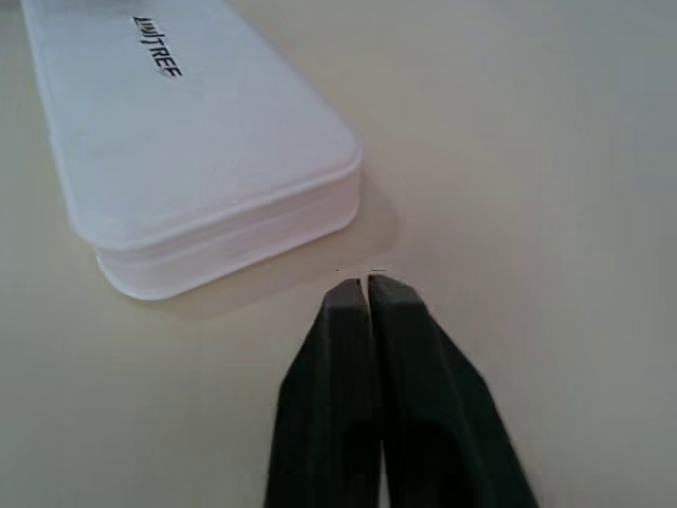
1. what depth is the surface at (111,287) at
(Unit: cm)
12.8 cm
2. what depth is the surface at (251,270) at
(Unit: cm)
13.3 cm
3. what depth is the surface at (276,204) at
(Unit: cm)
11.3 cm
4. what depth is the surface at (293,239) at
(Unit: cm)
13.1 cm
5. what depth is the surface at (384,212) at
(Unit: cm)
15.4 cm
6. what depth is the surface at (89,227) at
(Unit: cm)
10.0 cm
